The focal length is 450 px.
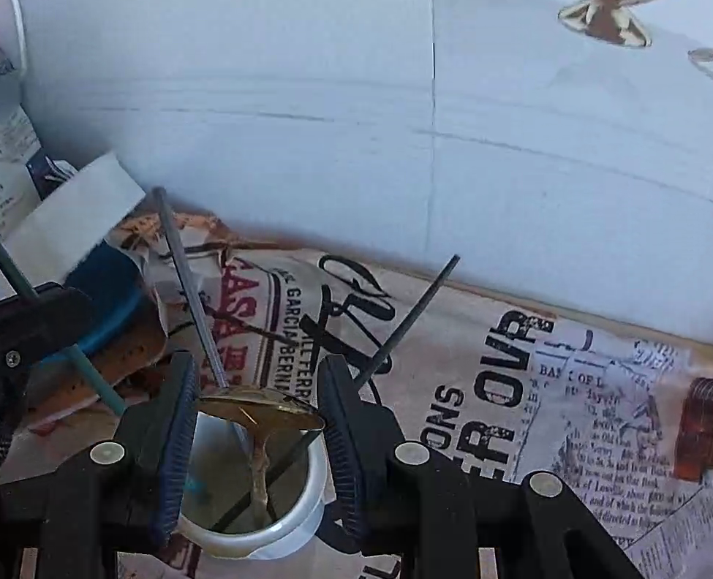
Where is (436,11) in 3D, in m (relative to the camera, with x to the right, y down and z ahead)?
(0.052, -0.149, 0.213)

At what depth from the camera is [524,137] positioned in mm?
254

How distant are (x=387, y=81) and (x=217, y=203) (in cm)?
20.2

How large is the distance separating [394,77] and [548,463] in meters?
0.289

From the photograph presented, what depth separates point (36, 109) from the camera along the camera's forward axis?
35.8 centimetres

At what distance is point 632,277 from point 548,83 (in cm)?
16.0

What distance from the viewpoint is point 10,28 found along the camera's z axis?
27.5cm

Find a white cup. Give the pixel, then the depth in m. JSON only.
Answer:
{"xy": [270, 535], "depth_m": 0.195}

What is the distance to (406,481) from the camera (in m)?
0.076

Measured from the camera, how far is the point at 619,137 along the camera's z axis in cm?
22.9

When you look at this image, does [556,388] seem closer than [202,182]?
Yes

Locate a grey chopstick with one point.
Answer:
(184, 278)

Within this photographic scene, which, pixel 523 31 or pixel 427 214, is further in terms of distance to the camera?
pixel 427 214

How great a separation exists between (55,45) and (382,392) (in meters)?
0.413

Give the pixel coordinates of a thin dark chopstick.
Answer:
(412,316)

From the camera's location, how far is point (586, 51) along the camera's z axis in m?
0.200

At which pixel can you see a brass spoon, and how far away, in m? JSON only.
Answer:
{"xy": [257, 413], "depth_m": 0.119}

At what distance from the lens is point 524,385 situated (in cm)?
34.8

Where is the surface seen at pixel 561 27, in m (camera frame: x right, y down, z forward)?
(0.119, -0.134, 0.196)

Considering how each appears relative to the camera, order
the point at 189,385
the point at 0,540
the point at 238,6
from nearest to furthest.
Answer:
the point at 0,540 → the point at 189,385 → the point at 238,6

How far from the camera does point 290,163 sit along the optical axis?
328 mm
